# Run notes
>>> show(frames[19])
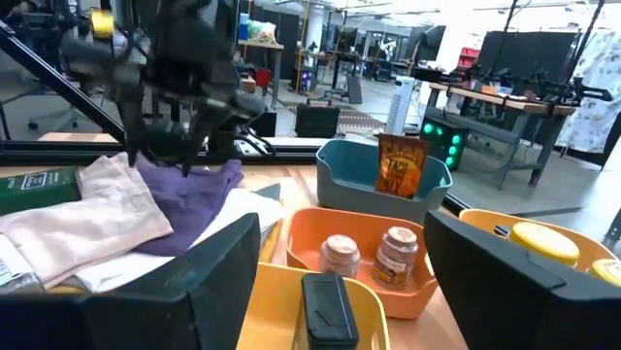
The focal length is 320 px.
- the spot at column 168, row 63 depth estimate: 11.1 in
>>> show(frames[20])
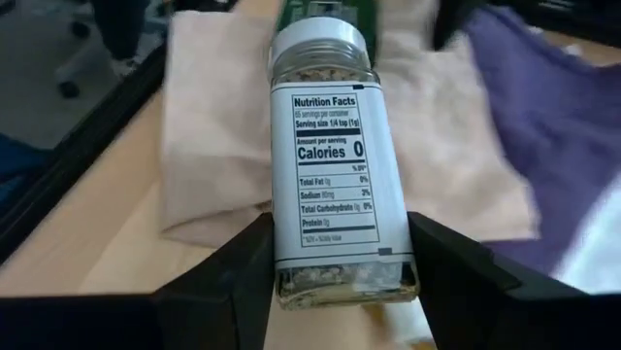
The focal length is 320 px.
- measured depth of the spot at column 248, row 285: 2.7 in
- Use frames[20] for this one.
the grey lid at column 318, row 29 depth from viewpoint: 4.8 in
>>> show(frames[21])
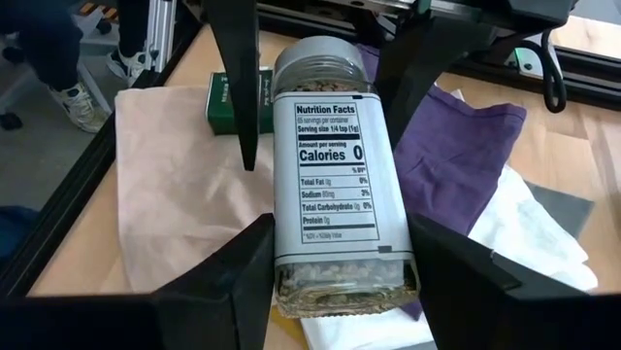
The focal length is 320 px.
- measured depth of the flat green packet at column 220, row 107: 11.3 in
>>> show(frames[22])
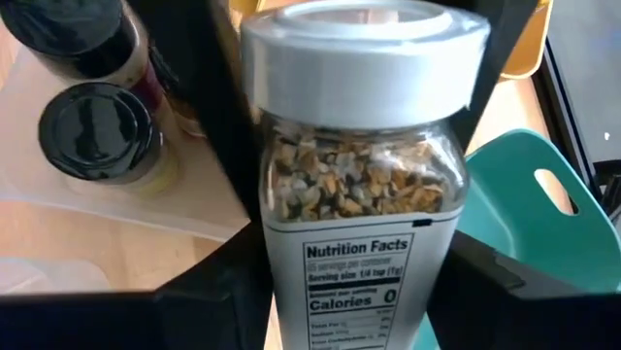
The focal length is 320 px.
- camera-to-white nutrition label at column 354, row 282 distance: 2.8 in
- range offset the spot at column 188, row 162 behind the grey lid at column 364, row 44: 7.6 in
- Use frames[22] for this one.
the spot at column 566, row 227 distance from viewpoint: 10.4 in
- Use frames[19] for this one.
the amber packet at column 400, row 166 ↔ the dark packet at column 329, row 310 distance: 13.0 in
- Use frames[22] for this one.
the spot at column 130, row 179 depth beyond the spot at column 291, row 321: 2.9 in
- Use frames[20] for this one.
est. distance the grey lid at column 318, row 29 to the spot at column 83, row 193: 7.4 in
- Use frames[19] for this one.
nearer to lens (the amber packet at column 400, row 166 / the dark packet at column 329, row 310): the dark packet
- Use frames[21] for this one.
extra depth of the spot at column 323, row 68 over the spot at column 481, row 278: 2.2 in
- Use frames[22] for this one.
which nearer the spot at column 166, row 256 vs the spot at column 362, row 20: the spot at column 362, row 20
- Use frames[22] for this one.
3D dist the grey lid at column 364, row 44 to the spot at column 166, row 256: 9.0 in
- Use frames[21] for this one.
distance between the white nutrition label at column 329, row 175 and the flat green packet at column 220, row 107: 8.5 in
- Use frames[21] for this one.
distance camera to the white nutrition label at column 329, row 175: 3.8 in
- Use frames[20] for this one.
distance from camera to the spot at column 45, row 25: 55.4 in
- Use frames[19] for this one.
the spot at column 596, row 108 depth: 164.5 in
